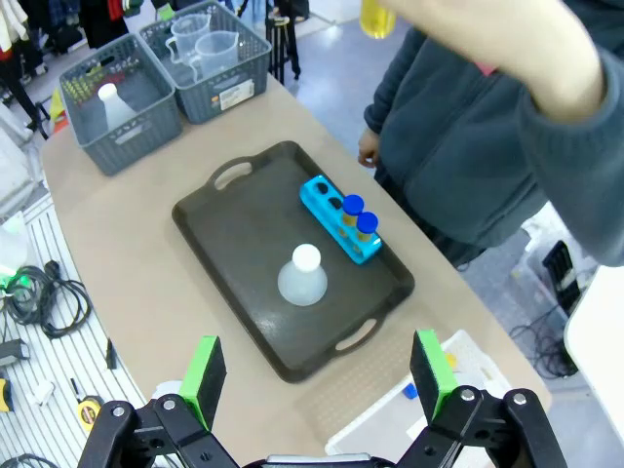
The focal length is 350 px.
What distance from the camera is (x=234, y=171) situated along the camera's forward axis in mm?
694

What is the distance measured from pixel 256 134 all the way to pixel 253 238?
0.807 feet

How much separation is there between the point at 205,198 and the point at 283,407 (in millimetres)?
408

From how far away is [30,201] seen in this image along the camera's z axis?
152.9cm

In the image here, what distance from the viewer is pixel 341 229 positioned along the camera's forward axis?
1.976ft

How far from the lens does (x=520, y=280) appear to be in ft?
5.22

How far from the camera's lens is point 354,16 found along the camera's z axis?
7.760 feet

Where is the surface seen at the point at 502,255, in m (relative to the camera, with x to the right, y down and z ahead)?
(0.985, 0.082, 1.659)

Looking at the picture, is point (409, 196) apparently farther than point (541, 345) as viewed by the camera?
No

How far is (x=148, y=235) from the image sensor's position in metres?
0.63

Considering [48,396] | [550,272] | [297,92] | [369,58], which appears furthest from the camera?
[369,58]

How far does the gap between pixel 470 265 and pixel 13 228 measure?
1.85m

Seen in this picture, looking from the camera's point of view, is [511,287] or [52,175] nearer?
[52,175]

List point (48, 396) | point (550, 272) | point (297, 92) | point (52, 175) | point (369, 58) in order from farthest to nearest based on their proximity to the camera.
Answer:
point (369, 58)
point (297, 92)
point (550, 272)
point (52, 175)
point (48, 396)

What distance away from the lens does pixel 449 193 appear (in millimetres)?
583

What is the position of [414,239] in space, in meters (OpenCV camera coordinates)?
(0.197, -0.002, 0.666)

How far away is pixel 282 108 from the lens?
76.7cm

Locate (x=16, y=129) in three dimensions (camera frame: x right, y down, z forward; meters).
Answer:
(-1.834, -0.686, 1.548)

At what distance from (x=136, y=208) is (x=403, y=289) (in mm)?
537

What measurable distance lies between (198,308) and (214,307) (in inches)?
1.11

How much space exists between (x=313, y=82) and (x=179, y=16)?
1.40 m

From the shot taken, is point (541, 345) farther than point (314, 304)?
Yes

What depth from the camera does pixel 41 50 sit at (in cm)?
199.6
